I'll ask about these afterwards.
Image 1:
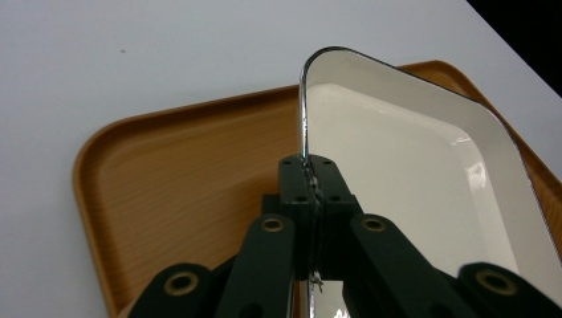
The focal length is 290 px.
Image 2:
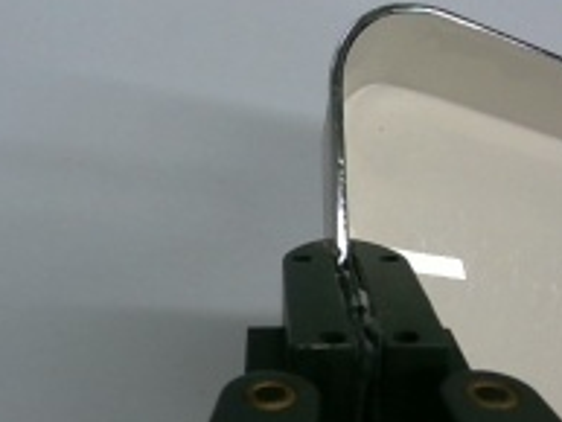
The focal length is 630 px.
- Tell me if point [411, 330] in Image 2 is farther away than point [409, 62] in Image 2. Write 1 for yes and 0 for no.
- 0
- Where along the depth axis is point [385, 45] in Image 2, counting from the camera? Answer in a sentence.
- Looking through the camera, point [385, 45] in Image 2 is about 15.4 cm away.
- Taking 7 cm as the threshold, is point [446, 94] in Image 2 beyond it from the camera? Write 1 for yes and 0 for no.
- 1
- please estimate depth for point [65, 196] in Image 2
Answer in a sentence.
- By my estimate, point [65, 196] in Image 2 is 20.7 cm from the camera.
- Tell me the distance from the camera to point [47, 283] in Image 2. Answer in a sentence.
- The estimated depth of point [47, 283] in Image 2 from the camera is 18.8 cm.
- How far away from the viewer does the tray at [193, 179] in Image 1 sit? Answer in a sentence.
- The tray at [193, 179] in Image 1 sits 17.8 cm from the camera.
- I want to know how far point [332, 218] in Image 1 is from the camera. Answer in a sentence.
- The image puts point [332, 218] in Image 1 at a depth of 7.6 cm.
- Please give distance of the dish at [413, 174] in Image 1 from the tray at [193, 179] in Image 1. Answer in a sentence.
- The estimated distance from the tray at [193, 179] in Image 1 to the dish at [413, 174] in Image 1 is 13.2 cm.
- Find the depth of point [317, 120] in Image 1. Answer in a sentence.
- The estimated depth of point [317, 120] in Image 1 from the camera is 14.9 cm.
